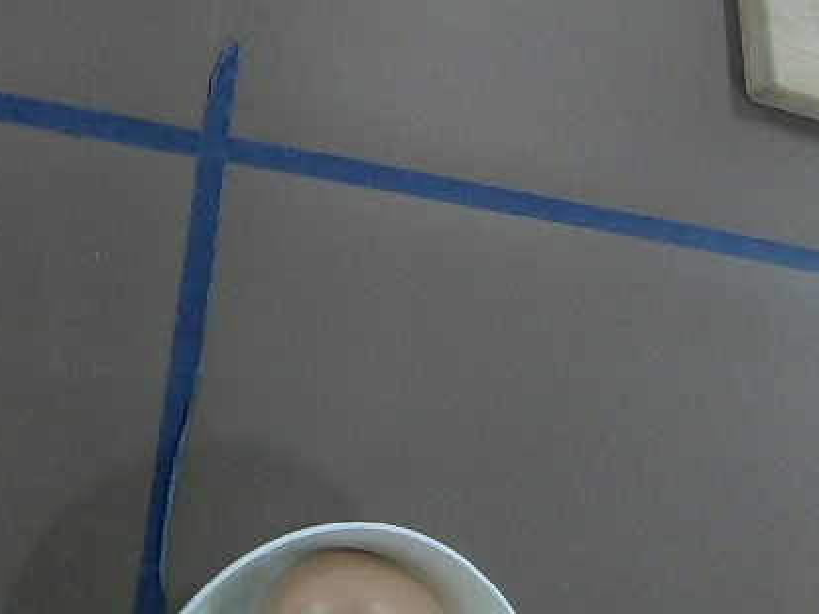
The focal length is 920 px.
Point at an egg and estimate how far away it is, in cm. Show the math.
Pixel: (339, 597)
Edges: (268, 598), (438, 598)
Size in pixels = 438 - 268 = 170 px
Actual size ~ 4.9 cm
Distance from the camera = focal length * actual size / size in pixels = 920 * 4.9 / 170 = 26.5 cm
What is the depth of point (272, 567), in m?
0.254
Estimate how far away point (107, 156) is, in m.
0.305
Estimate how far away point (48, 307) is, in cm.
28.5
